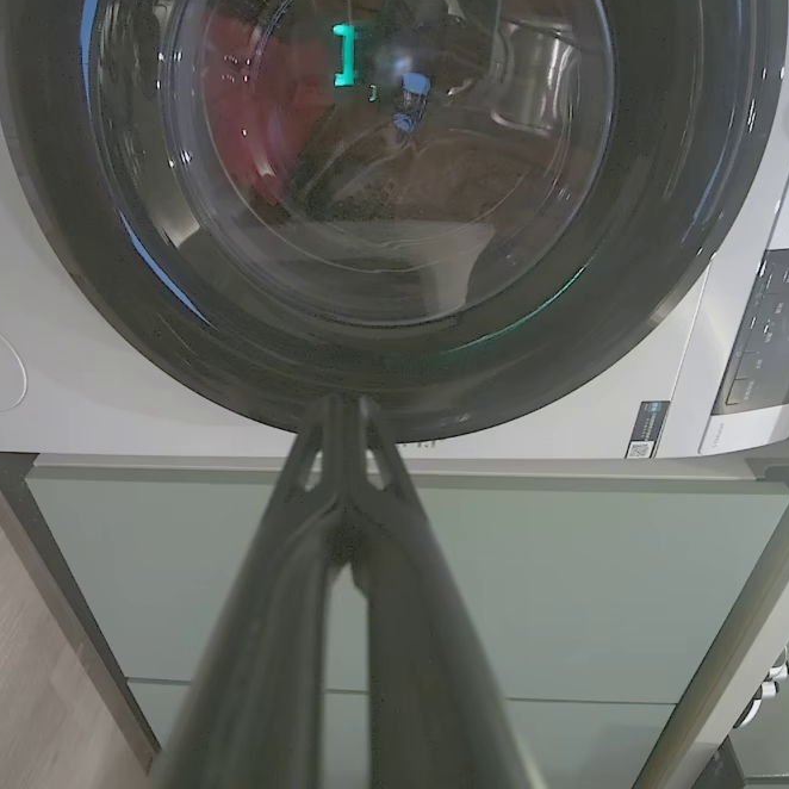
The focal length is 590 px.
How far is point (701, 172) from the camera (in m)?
0.372
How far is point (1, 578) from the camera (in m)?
0.711
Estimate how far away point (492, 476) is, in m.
0.566
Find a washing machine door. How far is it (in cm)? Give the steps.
Location: (124, 279)
Opposite edges: (24, 186), (749, 186)
Size in pixels = 749 − 24 = 725 px
Real size ≈ 48.2 cm
Depth = focal length × real size / size in pixels = 590 × 48.2 / 725 = 39.2 cm
